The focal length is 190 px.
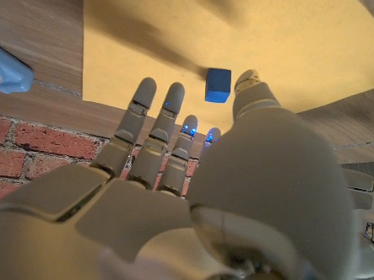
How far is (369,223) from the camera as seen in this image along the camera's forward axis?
236mm

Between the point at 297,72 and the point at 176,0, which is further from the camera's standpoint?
the point at 297,72

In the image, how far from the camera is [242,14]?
151mm

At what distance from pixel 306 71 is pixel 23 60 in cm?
32.9

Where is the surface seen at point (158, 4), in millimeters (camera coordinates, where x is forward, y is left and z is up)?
(148, 22, 96)

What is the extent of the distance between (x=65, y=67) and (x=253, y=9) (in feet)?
0.731

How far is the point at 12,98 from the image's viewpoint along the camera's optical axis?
340 mm

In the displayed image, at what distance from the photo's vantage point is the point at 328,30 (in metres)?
0.158

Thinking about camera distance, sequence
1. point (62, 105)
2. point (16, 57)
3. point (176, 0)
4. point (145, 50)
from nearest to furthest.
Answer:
point (176, 0) < point (145, 50) < point (16, 57) < point (62, 105)

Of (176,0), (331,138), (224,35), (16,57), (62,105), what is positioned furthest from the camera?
(331,138)

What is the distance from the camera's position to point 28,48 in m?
0.209

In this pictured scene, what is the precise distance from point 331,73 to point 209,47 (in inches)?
5.39

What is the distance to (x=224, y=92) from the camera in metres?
0.210

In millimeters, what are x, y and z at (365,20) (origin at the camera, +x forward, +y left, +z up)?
(148, -135, 83)

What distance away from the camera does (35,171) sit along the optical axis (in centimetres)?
46.1

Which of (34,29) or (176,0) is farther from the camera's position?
(34,29)

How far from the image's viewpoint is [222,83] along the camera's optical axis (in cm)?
21.1

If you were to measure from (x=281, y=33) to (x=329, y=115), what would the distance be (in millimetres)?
204

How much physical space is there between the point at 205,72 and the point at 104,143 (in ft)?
1.447

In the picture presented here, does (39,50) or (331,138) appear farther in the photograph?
(331,138)

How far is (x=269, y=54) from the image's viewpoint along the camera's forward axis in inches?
7.41

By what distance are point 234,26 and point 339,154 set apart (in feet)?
1.671

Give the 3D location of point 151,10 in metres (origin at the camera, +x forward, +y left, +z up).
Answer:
(0.153, 0.029, 0.096)
